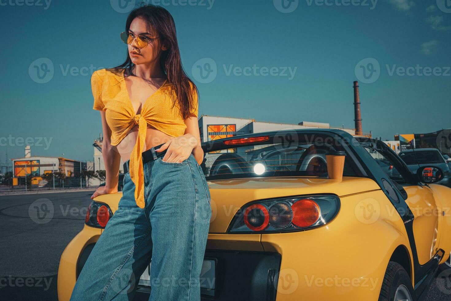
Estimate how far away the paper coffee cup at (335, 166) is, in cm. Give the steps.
Endpoints: (336, 151), (332, 179)
Physical size: about 15.6 cm
Apparent size = sqrt((336 - 332)^2 + (179 - 151)^2) = 28 px
Focal length: about 330 px
Depth = focal length * physical size / apparent size = 330 * 15.6 / 28 = 183.9 cm
